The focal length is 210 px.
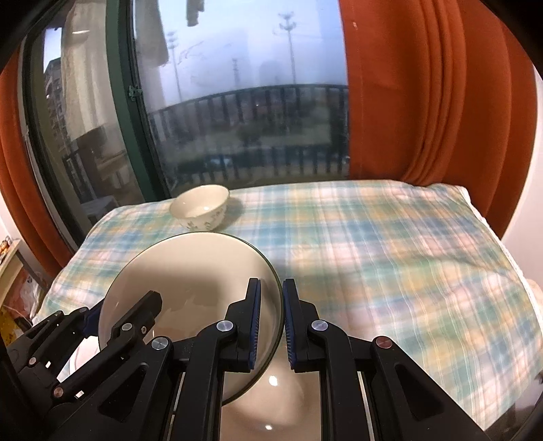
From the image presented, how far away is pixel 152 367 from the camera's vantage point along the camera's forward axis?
5.1 cm

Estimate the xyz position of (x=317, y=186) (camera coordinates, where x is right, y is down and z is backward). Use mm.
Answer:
(117, -113, -494)

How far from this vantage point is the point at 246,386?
7.8cm

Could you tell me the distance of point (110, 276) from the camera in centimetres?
33.5

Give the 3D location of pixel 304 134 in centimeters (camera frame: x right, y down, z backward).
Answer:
(10.9, -31.2, -60.5)

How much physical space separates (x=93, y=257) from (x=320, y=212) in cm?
56.3

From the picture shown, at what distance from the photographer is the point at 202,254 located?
0.484 feet

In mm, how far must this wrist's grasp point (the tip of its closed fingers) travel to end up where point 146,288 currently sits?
97

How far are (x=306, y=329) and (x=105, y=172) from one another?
1.200m

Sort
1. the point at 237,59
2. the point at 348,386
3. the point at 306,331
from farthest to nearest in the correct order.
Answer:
the point at 237,59, the point at 306,331, the point at 348,386

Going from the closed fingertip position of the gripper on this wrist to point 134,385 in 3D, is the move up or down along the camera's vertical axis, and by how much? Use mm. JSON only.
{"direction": "down", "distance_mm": 17}

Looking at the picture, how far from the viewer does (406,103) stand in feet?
1.114

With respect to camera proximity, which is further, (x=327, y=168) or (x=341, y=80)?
(x=327, y=168)

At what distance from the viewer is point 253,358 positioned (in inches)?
2.60

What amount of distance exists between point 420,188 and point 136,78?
0.960m

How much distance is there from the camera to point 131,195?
0.914 meters

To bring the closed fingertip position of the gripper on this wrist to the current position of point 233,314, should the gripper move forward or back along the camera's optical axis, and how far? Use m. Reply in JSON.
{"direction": "back", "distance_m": 0.042}

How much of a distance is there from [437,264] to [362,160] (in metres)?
0.333

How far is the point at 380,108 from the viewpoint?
382 millimetres

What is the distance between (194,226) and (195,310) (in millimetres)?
238

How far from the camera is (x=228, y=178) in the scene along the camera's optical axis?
725mm

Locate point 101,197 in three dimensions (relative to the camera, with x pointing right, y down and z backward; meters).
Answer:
(-1.041, -0.215, -0.973)

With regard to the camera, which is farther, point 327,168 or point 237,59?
point 327,168

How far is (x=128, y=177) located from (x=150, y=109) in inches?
16.68

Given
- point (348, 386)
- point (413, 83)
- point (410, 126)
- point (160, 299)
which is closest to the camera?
point (348, 386)

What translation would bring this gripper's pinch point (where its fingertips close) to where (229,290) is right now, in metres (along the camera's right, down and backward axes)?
(-0.031, 0.006, -0.020)

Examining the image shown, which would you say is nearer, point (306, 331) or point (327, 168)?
point (306, 331)
